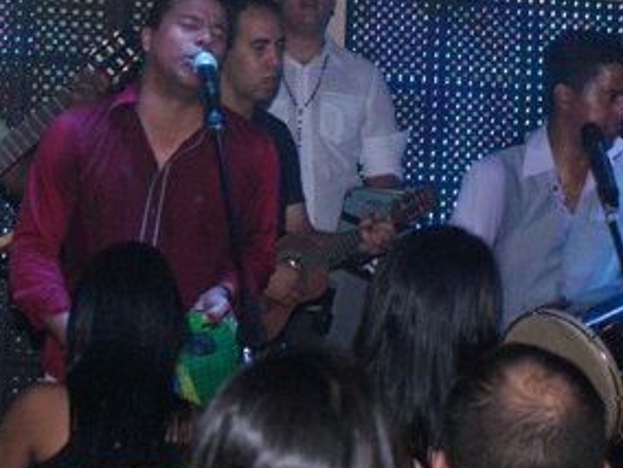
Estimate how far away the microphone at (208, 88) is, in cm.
450.0
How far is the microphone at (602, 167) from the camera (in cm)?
448.5
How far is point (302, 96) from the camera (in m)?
5.380
